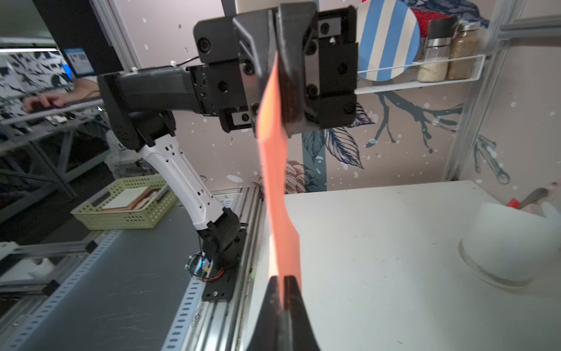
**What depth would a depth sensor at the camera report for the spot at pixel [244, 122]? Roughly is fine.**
15cm

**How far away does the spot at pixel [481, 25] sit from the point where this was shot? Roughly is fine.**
53cm

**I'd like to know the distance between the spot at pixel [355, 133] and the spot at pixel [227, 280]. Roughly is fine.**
58cm

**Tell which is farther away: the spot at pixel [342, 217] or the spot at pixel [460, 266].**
the spot at pixel [342, 217]

